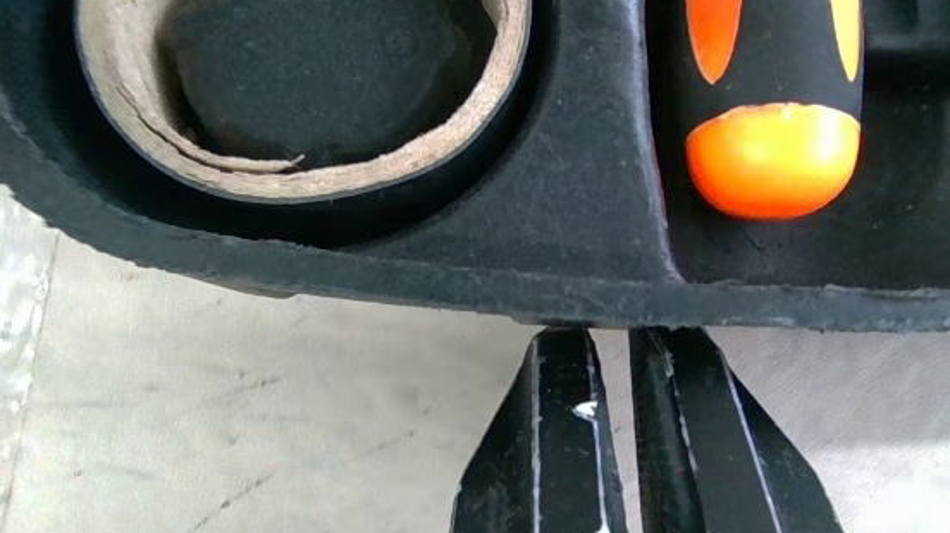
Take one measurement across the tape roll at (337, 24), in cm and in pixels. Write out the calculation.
Actual size ≈ 6.1 cm
Edge pixels: (76, 24), (530, 24)
Size in the image = 530 - 76 = 454 px
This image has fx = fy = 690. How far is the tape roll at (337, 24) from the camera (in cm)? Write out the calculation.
Depth = focal length · actual size / size in the image = 690 · 6.1 / 454 = 9.3 cm
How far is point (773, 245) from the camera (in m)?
0.102
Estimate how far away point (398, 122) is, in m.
0.092
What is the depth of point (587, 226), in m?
0.090
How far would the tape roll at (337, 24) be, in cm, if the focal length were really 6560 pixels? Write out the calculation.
Depth = focal length · actual size / size in the image = 6560 · 6.1 / 454 = 88.1 cm
